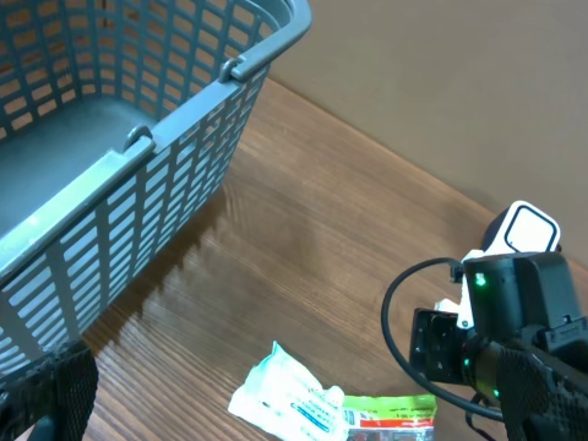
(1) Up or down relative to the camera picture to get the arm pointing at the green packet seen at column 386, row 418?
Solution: down
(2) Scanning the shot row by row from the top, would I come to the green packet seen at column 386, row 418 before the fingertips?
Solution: no
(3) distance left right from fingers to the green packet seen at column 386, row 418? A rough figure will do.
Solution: right: 9 centimetres
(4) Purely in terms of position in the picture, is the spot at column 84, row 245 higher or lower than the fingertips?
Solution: higher
